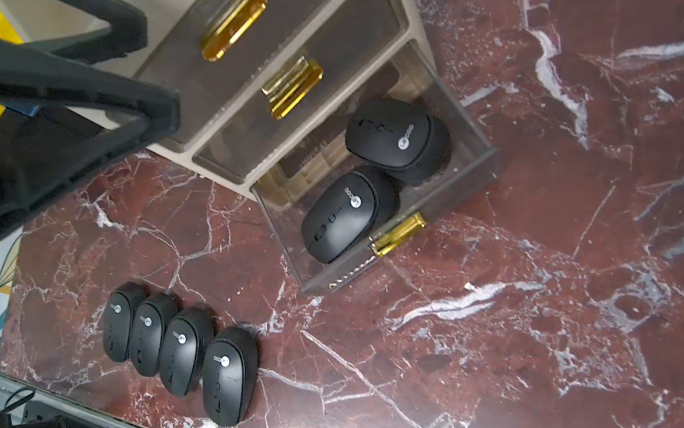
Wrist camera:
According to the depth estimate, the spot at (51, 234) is sixty-three centimetres from the camera.
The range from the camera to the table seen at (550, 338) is thirty-two centimetres.
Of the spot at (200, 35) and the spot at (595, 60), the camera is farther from the spot at (595, 60).
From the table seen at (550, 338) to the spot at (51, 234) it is seventy-two centimetres.
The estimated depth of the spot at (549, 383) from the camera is thirty-one centimetres.
